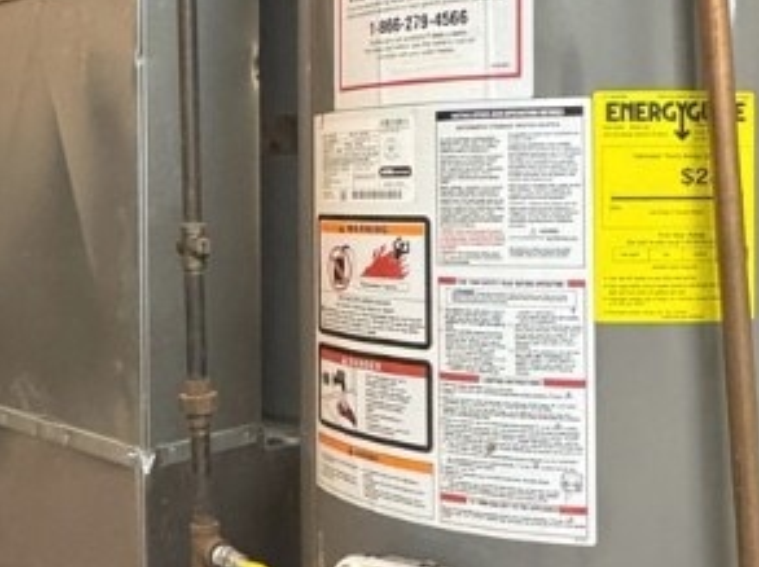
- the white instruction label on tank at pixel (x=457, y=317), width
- It measures about 24.2 centimeters.
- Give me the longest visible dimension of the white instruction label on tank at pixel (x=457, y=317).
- Looks like 37.7 centimeters.
